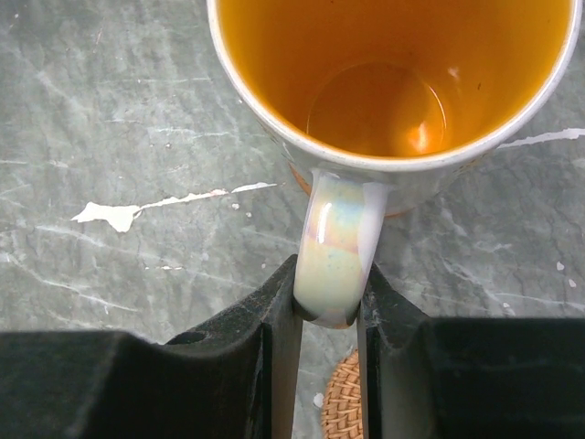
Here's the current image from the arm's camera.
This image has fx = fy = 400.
**Question:** Which way is the tan mug at pixel (389,86), left or right of the gripper jaws?
**Answer:** right

**Question:** What's the approach distance from the fingertips to the tan mug at pixel (389,86) in cm? Digits only.
**Answer:** 9.3

